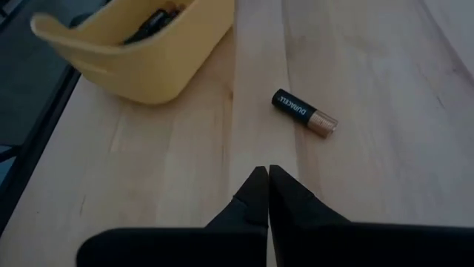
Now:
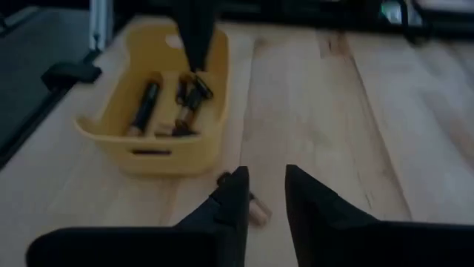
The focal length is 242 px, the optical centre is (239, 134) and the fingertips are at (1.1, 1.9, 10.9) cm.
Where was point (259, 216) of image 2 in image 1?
[324, 126]
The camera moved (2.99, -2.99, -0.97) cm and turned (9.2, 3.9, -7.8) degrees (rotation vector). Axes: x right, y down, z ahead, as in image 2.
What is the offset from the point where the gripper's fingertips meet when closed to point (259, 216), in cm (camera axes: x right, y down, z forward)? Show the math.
Match in image 1: (324, 126)
Lens distortion: small
Without the rotation = (324, 126) rotated by (-9.2, -3.9, 7.8) degrees = (304, 175)
Disparity in x = 304 - 259 = 45 px
Pixels from centre = 304 - 239 = 65 px
Depth = (focal length * move right - pixels from centre * move ahead) / disparity = (242 * 2.99 - 65 * (-0.97)) / 45 = (723.58 - (-63.05)) / 45 = 786.63 / 45 = 17.5 cm
Right of the camera = (x - centre x) * depth / focal length = (259 - 239) * 17.5 / 242 = 1.4 cm
Down from the camera = (y - centre y) * depth / focal length = (216 - 134) * 17.5 / 242 = 5.9 cm
From the fingertips = (right, down, depth) - fingertips = (1.4, 5.9, 17.5) - (1.1, 1.9, 10.9) = (0.3, 4.0, 6.6) cm
Is that point where the fingertips would close? no
